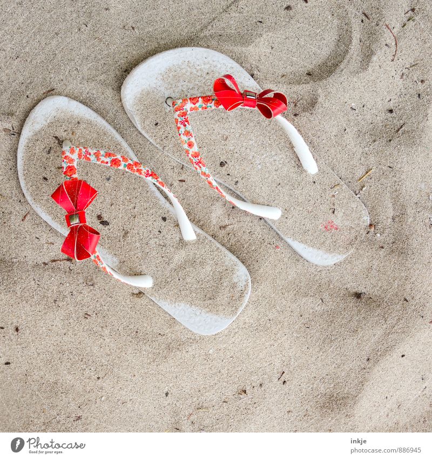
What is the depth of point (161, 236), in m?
0.74
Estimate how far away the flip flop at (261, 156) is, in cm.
74.5
